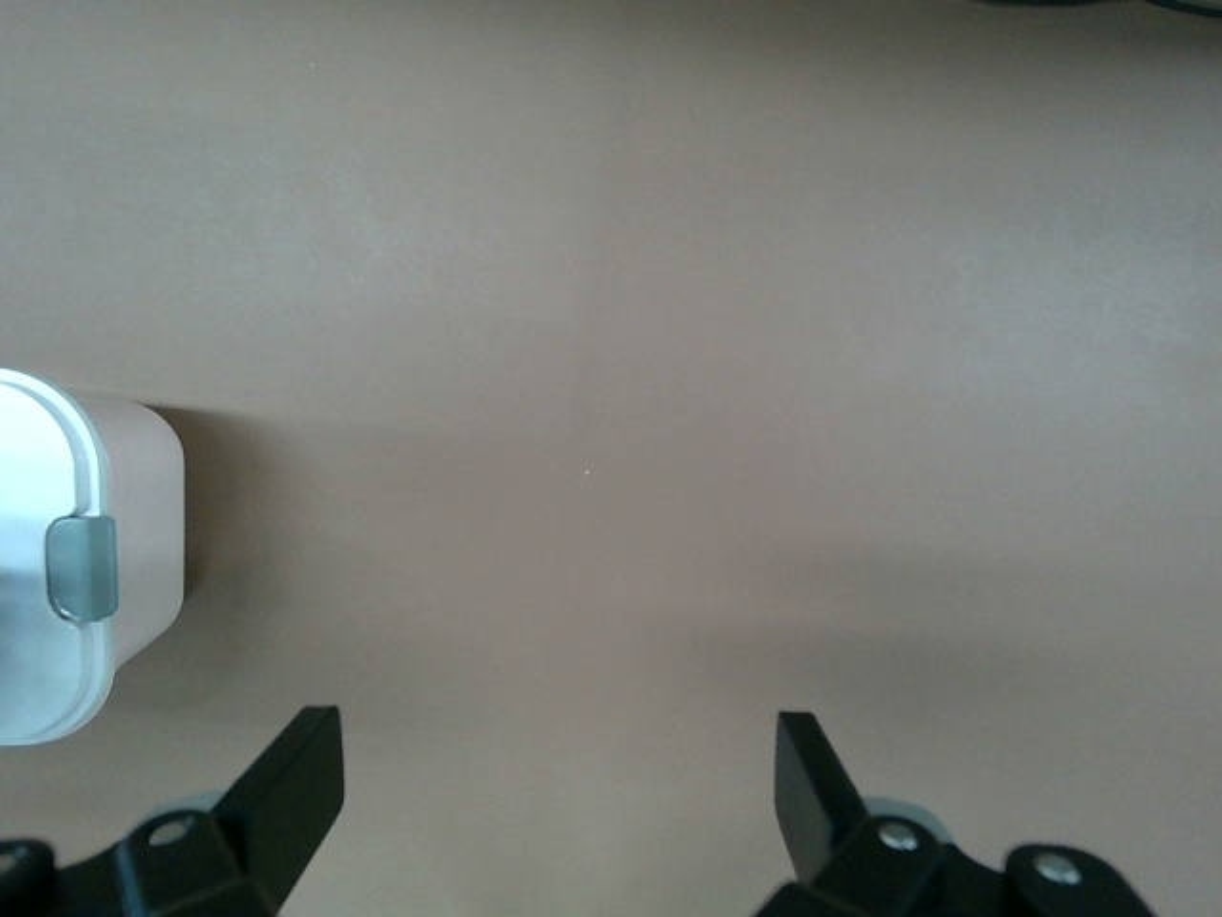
* **direct distance the box located at x=146, y=516–the clip located at x=81, y=572 (inches):** 2.8
* **the clip span (inches):** 2.7
